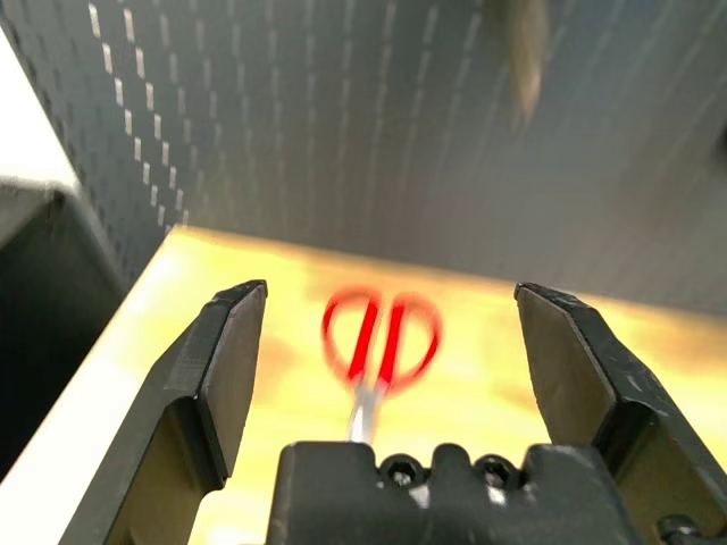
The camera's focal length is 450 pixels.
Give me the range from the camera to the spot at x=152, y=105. 0.324 metres.
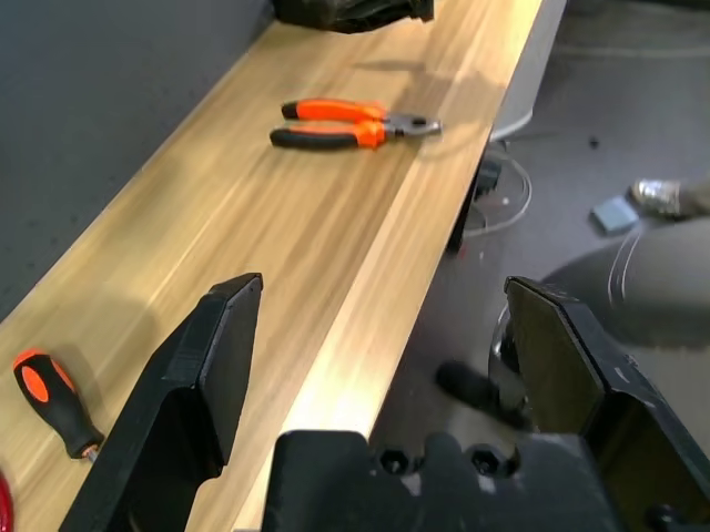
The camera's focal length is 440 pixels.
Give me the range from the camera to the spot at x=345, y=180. 0.381 metres.
